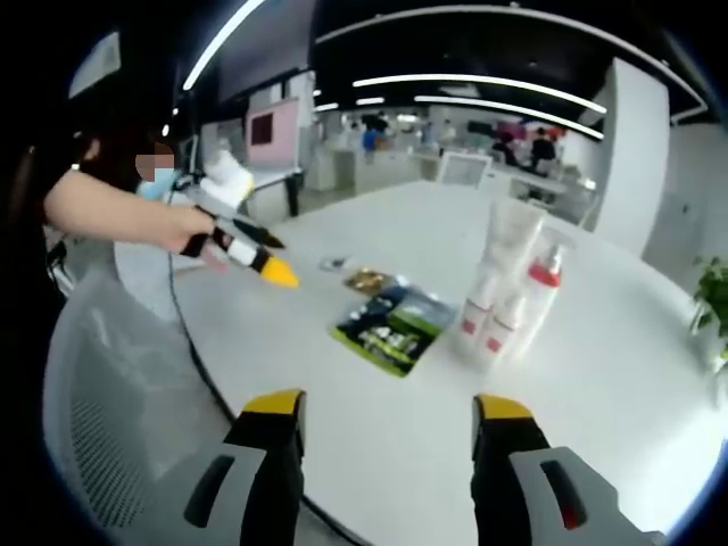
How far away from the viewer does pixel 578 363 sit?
24.5cm

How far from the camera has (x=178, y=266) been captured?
42.3 cm

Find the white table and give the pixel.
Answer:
(614, 375)

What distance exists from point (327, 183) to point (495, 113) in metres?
3.047

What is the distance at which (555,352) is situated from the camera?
0.267 meters

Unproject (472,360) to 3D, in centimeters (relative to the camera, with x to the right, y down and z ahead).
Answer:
(10.8, 8.7, 25.4)

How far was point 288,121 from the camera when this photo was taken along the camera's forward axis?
22.62 inches

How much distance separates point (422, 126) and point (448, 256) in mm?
4237

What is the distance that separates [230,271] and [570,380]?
0.611 meters

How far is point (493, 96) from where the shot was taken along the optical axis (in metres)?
2.785

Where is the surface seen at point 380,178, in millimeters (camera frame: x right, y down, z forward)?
(22, -1259, 2662)

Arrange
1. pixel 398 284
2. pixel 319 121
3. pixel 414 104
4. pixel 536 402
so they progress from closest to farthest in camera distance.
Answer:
pixel 536 402, pixel 398 284, pixel 414 104, pixel 319 121

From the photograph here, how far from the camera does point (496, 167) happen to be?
220.8cm

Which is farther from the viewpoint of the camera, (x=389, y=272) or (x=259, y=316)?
(x=389, y=272)

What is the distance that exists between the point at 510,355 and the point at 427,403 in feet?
0.400

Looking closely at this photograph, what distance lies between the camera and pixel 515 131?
2.909m

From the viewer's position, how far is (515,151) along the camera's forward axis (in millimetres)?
2883

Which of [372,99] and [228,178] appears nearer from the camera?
[228,178]
